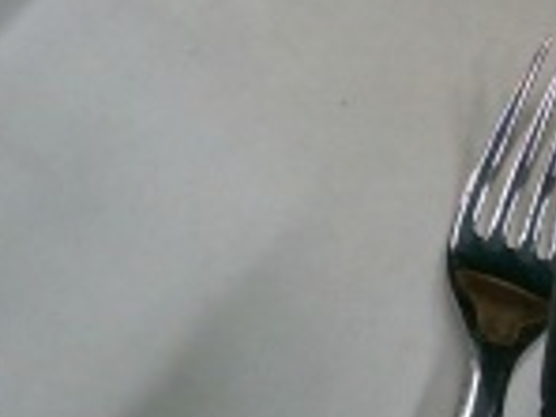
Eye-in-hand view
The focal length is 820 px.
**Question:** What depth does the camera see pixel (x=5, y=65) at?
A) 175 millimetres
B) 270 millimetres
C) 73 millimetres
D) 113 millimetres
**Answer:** A)

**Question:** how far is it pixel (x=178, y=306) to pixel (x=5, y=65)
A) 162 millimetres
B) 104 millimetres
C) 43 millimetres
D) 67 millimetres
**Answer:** D)

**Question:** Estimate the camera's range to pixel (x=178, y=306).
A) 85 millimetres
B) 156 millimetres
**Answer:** B)

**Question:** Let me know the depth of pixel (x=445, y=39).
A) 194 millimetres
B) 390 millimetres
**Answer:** A)

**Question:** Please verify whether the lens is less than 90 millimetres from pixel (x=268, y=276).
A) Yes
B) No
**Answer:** B)

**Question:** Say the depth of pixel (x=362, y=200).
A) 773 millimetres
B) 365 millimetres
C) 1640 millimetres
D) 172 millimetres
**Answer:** D)

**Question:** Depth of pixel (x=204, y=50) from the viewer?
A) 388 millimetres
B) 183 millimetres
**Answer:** B)

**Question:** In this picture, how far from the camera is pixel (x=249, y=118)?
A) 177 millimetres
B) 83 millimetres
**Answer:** A)

